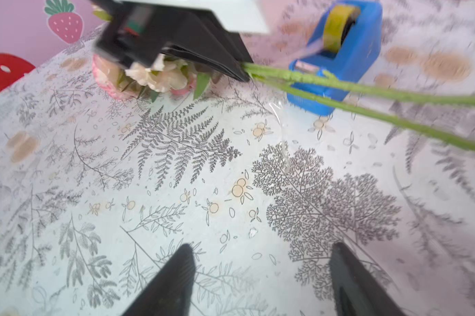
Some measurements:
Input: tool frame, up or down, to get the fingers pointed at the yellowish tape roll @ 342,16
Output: Up.
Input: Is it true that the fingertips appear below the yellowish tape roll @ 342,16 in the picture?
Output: Yes.
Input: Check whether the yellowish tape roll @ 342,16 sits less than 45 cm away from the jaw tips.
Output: Yes.
